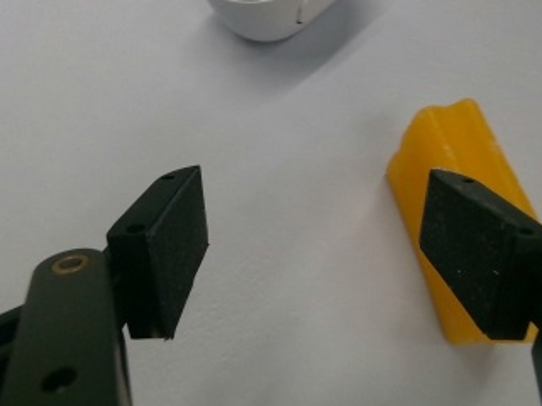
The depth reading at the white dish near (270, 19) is nine inches.
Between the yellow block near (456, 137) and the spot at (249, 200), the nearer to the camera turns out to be the yellow block near (456, 137).
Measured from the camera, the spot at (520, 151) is nine inches away.
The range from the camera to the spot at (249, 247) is eight inches.
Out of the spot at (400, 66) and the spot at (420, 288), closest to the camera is the spot at (420, 288).
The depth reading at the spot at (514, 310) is three inches.
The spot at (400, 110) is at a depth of ten inches.
